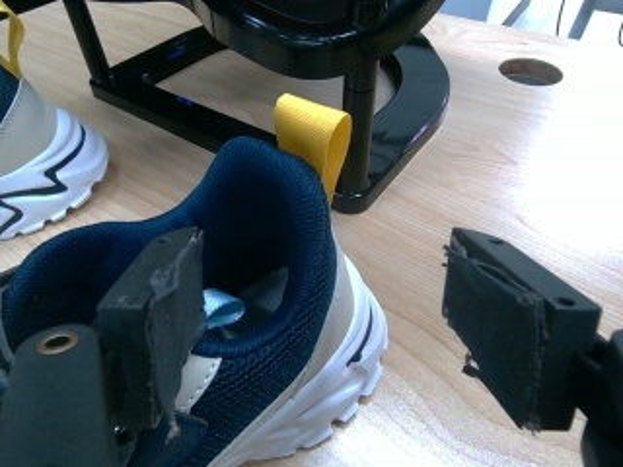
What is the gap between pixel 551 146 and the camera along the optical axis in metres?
0.297

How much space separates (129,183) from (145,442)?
0.755 ft

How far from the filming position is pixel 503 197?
0.263 m

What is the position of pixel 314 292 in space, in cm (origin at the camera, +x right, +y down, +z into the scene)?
(0.1, 1.7, 11.8)

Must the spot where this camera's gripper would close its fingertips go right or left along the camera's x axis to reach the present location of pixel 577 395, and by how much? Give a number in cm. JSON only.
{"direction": "right", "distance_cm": 4.2}

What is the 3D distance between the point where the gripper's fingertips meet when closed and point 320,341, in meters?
0.039

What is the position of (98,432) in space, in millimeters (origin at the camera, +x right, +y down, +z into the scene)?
(-25, 23, 48)

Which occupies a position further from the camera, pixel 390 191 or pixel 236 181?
pixel 390 191

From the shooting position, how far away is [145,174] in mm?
281

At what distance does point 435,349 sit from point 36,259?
16.2 centimetres

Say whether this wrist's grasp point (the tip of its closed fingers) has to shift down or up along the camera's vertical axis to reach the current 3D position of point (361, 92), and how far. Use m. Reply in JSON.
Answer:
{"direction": "up", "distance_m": 0.074}

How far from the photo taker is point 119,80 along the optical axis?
13.62 inches

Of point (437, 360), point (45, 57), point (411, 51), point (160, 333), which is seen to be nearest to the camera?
point (160, 333)

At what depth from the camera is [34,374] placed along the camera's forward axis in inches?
2.20

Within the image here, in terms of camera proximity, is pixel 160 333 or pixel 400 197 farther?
pixel 400 197

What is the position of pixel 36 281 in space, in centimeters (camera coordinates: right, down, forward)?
(-7.3, 1.3, 10.7)

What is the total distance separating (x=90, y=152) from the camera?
0.254 metres

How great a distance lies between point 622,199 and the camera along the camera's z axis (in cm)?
26.1

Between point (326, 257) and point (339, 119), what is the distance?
38 millimetres

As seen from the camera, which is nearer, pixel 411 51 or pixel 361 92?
pixel 361 92

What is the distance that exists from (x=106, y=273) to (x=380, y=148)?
195 millimetres

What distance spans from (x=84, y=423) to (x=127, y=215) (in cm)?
22.6

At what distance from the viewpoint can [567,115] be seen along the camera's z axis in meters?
0.322

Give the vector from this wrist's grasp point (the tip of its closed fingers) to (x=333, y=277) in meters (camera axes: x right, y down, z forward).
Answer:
(0.004, 0.007, 0.014)

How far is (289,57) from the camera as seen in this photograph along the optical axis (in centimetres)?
18.7

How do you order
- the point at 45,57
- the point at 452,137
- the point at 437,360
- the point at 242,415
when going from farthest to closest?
the point at 45,57
the point at 452,137
the point at 437,360
the point at 242,415

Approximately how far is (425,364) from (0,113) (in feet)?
0.797
